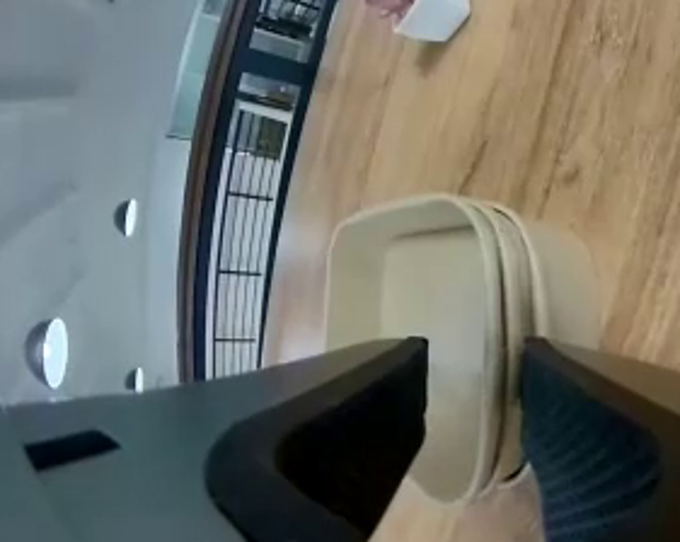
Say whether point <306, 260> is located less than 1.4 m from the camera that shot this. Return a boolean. True
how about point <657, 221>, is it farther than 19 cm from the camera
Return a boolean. False
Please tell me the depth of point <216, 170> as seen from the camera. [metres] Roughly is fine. The camera sees point <216, 170> at a depth of 0.91 m.
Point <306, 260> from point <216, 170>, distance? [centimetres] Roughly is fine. distance from point <306, 260> to point <216, 170> is roughly 43 cm
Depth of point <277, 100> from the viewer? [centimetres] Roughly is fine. In camera coordinates, point <277, 100> has a depth of 494 cm.
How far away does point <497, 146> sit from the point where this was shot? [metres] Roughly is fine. Seen from the camera, point <497, 146> lies at a depth of 0.20 m.
